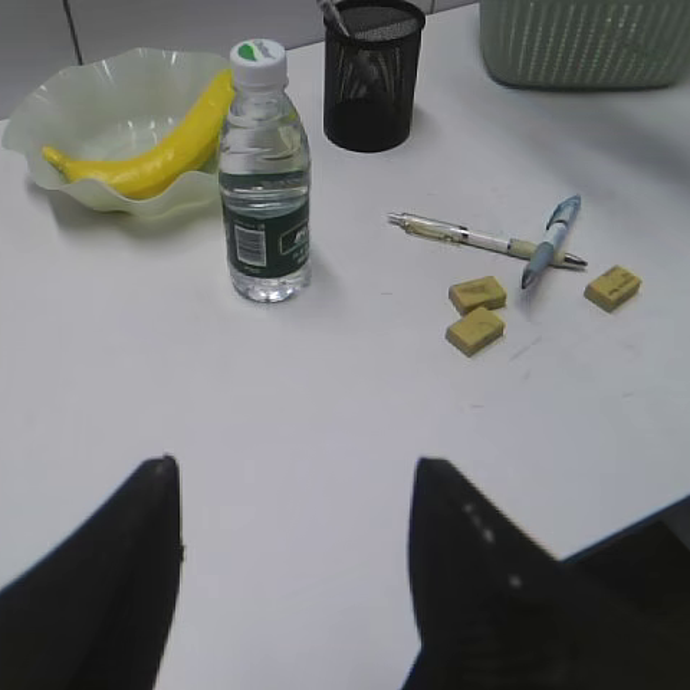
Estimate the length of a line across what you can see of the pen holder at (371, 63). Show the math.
True span ≈ 7.4 cm
Edge pixels: (326, 75), (416, 76)
Apparent span = √((416 - 326)² + (76 - 75)²) = 90 px
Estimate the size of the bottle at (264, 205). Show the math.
True span ≈ 17.0 cm
Edge pixels: (264, 39), (264, 301)
Apparent span = 301 - 39 = 262 px
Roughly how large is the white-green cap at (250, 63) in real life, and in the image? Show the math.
True span ≈ 2.9 cm
Edge pixels: (232, 63), (285, 63)
Apparent span = 285 - 232 = 53 px
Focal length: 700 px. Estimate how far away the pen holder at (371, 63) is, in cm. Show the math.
Depth = focal length × true span / apparent span = 700 × 7.4 / 90 = 57.6 cm
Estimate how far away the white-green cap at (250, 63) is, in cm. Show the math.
Depth = focal length × true span / apparent span = 700 × 2.9 / 53 = 38.3 cm
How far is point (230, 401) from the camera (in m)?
0.435
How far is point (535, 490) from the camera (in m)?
0.389
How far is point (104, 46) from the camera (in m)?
0.670
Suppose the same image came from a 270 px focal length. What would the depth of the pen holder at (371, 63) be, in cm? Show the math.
Depth = focal length × true span / apparent span = 270 × 7.4 / 90 = 22.2 cm
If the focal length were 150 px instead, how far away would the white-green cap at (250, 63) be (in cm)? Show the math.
Depth = focal length × true span / apparent span = 150 × 2.9 / 53 = 8.2 cm
